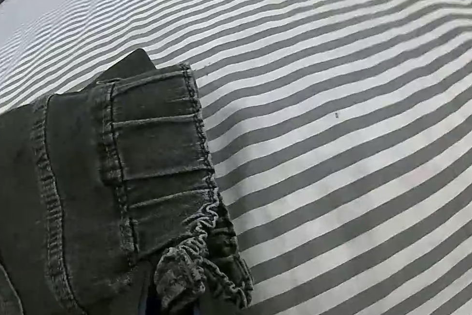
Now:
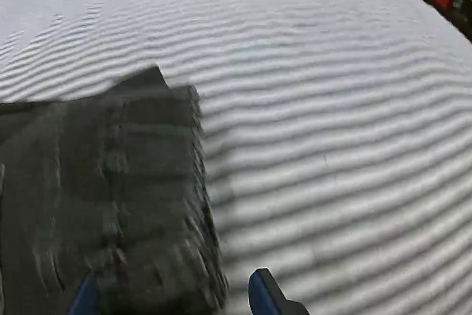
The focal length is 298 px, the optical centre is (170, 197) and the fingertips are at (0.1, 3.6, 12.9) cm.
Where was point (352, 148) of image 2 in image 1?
[363, 96]
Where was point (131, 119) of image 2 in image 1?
[119, 106]
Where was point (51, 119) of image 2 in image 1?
[33, 123]
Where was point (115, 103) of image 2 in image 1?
[99, 93]
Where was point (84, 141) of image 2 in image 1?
[73, 138]
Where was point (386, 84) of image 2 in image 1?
[387, 26]
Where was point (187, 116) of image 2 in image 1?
[180, 92]
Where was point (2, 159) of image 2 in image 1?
out of view
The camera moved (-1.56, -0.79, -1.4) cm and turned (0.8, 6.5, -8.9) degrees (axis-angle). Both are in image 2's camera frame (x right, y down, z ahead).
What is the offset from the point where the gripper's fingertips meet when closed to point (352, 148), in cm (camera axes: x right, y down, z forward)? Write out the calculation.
Match in image 1: (363, 96)
Lens distortion: too large to triangulate
Estimated depth ≈ 16.8 cm
Right of the camera ≈ 12.0 cm
Down from the camera ≈ -3.2 cm
From the fingertips = (right, down, depth) - fingertips = (12.0, -3.2, 16.8) - (0.1, 3.6, 12.9) = (11.9, -6.8, 3.9) cm
Would closing now pinch that exact spot? no
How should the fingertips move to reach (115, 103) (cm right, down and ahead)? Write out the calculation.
Match in image 1: (99, 93)
Lens distortion: small
Corrected for the turn = (99, 93) rotated by (-0.8, -6.5, 8.9) degrees = (80, 82)
Parallax in x = 80 - 115 = -35 px
Pixels from centre = 80 - 170 = -90 px
Depth = (focal length · move right - pixels from centre · move ahead) / parallax = (298 · (-1.56) - (-90) · (-1.4)) / (-35) = (-464.88 - 126) / (-35) = -590.88 / (-35) = 16.9 cm
Right of the camera ≈ -3.3 cm
Down from the camera ≈ -5.6 cm
From the fingertips = (right, down, depth) - fingertips = (-3.3, -5.6, 16.9) - (0.1, 3.6, 12.9) = (-3.4, -9.2, 4.0) cm
Would closing now pinch that exact spot? no
